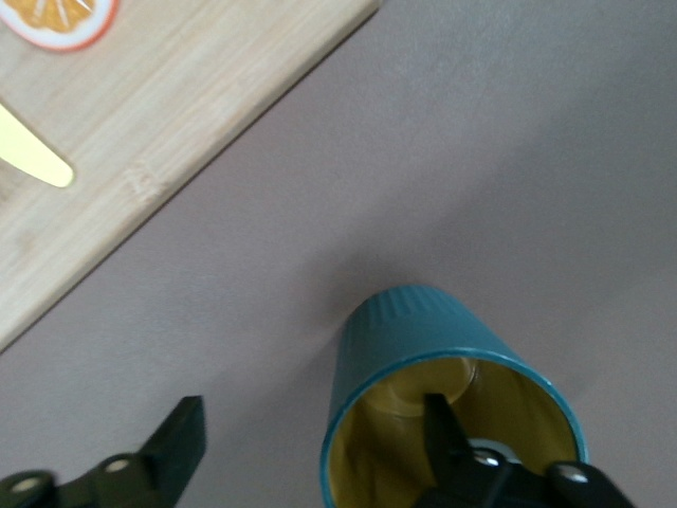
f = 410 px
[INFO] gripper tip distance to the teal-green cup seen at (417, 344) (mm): 56
